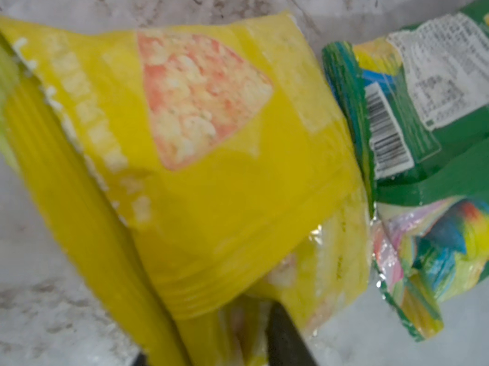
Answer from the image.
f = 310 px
What advance is still needed to bring the fingertips level with the green packet at [469, 163]?
[A] 105 millimetres
[B] 55 millimetres
=> [B] 55 millimetres
Tell me the sideways offset of the green packet at [469, 163] relative to the end effector.
[A] right: 105 millimetres
[B] left: 105 millimetres
=> [A] right: 105 millimetres
